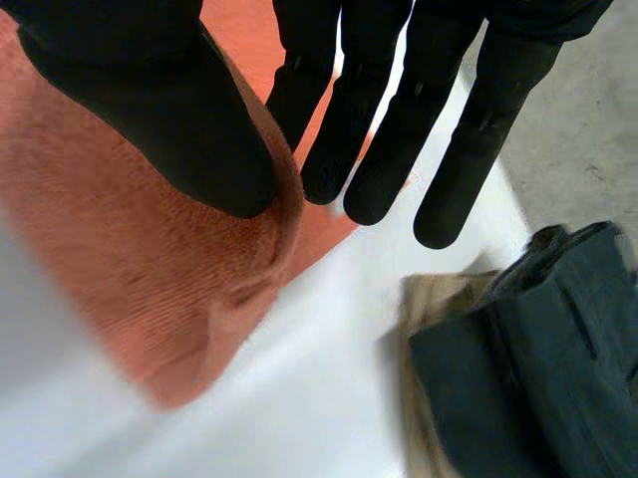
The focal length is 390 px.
[INFO] which farther the beige garment at [430, 308] or the surface at [19, 397]: The beige garment at [430, 308].
[INFO] depth separation the surface at [335, 228] to the surface at [502, 236]: 218 millimetres.
[INFO] the surface at [83, 455] distance to camera: 166 millimetres.
[INFO] farther target (the surface at [393, 360], the surface at [107, 309]): The surface at [393, 360].
[INFO] the surface at [513, 439] range from camera: 219 millimetres.
[INFO] direct distance the surface at [107, 309]–the beige garment at [430, 308]: 227 millimetres.
[INFO] d(the surface at [513, 439], the surface at [502, 236]): 358 millimetres.
